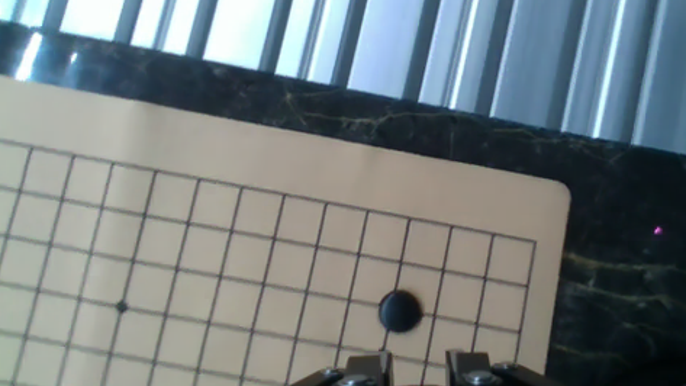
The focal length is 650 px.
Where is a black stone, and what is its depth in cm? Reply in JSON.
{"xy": [401, 309], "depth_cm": 33.8}
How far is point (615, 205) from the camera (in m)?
0.351
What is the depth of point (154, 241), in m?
0.341
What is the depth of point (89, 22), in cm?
35.8
